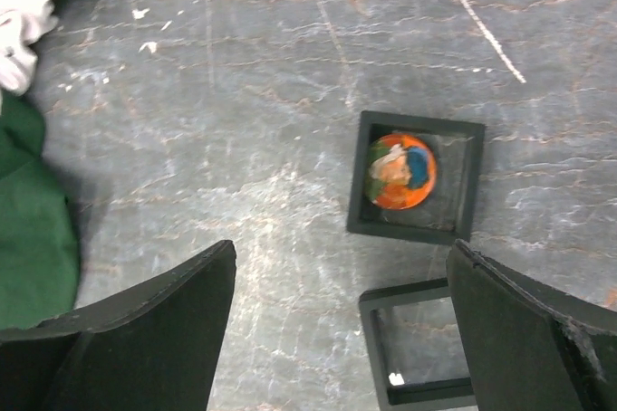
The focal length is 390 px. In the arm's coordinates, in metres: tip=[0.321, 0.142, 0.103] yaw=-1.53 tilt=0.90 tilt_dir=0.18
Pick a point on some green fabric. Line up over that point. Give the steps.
Green fabric: at (20, 242)
Going straight down, the gripper lands at: (364, 232)
Error right in the picture ≈ -0.235 m
Error up in the picture ≈ -0.009 m
Picture right, in the arm's axes = (cos(yaw), sin(yaw)) = (cos(-1.53), sin(-1.53)) = (0.041, -0.999)
Picture up, in the arm's axes = (-sin(yaw), cos(yaw)) = (0.999, 0.041)
Move = error right * picture right + error up * picture up = -0.235 * (0.041, -0.999) + (-0.009) * (0.999, 0.041) = (-0.019, 0.234) m
New position = tip + move = (0.321, 0.142) + (-0.019, 0.234) = (0.302, 0.376) m
Length of the move = sqrt((-0.019)^2 + 0.234^2) = 0.235 m
Lined up already (within 0.02 m)? 0.235 >= 0.02, so no
